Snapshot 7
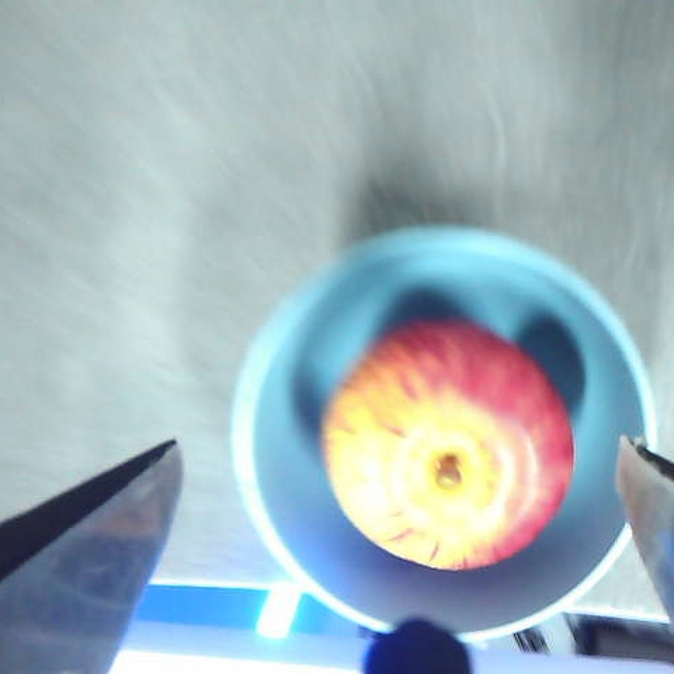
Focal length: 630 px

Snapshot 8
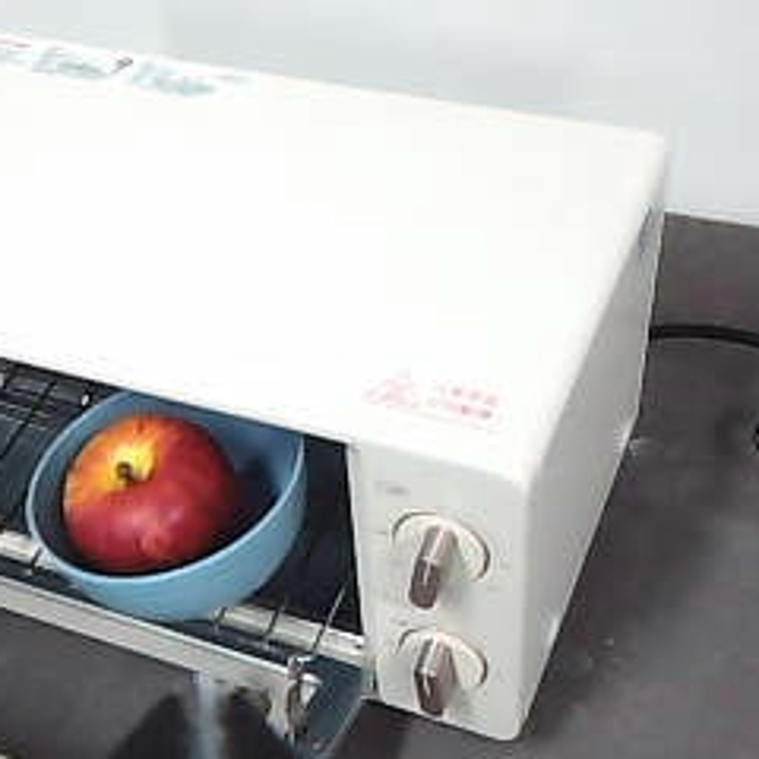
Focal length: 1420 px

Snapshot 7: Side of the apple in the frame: right.
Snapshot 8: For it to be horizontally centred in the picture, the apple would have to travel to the right.
